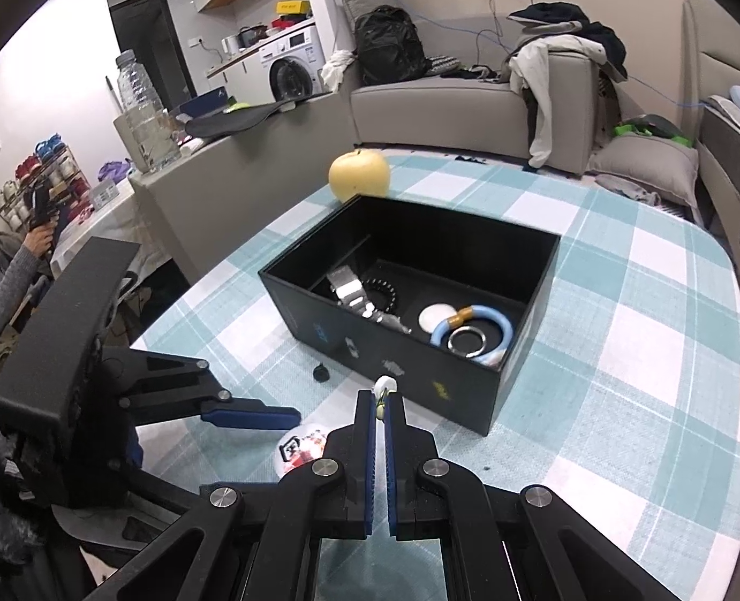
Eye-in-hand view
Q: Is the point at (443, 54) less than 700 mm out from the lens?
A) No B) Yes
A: A
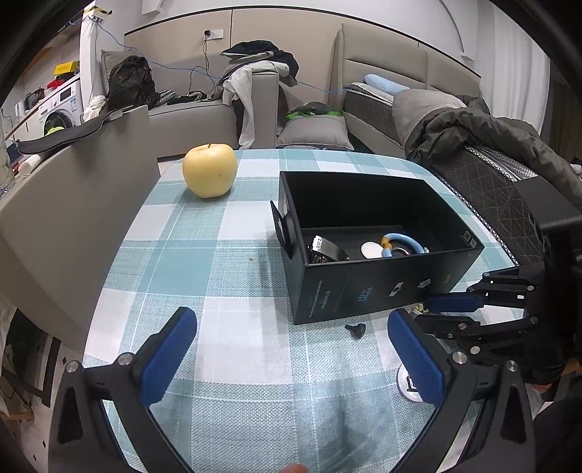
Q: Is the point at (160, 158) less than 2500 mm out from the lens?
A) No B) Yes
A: B
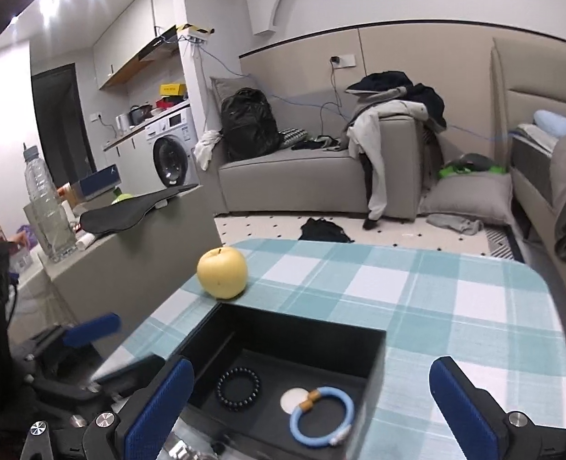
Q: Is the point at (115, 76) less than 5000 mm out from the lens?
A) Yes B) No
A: A
